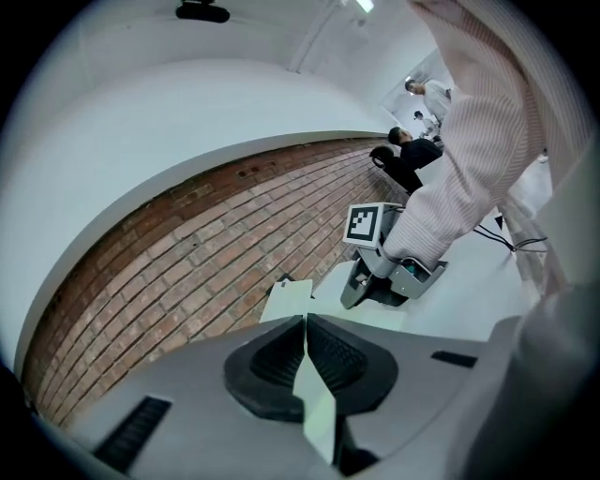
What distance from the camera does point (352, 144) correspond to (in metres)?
1.238

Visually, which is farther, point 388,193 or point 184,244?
point 388,193

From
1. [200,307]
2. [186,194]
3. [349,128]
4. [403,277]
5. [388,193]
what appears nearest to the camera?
[403,277]

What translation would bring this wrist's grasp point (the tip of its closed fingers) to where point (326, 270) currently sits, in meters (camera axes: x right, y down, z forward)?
(0.102, 0.083, 0.541)

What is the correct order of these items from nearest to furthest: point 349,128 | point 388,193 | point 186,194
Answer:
point 186,194 → point 349,128 → point 388,193

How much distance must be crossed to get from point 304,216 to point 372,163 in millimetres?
1190

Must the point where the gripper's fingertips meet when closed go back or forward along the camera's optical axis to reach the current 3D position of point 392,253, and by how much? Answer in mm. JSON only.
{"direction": "forward", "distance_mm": 64}

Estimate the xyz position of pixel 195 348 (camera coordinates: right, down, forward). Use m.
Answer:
(-0.054, 0.054, 0.050)

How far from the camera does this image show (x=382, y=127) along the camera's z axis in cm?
165.2

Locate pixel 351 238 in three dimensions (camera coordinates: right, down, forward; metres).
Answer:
(0.077, -0.005, 0.219)

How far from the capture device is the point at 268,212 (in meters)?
0.612

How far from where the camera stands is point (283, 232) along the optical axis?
614 millimetres

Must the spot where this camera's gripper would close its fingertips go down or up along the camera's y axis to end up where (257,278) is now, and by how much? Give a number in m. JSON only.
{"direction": "down", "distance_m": 0.087}

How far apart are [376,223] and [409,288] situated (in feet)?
0.326

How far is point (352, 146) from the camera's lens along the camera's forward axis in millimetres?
1226

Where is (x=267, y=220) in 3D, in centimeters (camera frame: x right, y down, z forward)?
(-15.5, -9.0, 59.8)

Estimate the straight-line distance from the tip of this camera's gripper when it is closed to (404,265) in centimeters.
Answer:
14.5

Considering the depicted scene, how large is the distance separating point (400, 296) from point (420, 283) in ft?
0.233

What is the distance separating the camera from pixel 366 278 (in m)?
0.212

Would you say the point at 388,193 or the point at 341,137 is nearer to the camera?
the point at 341,137

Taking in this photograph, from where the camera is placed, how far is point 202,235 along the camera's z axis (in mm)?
461

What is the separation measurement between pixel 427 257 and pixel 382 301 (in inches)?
4.61

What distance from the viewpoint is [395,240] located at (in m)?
0.172

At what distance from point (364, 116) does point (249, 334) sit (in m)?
2.291

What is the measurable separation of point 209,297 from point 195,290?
56mm

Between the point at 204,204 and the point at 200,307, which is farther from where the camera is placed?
the point at 204,204

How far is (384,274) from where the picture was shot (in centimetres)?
17.9
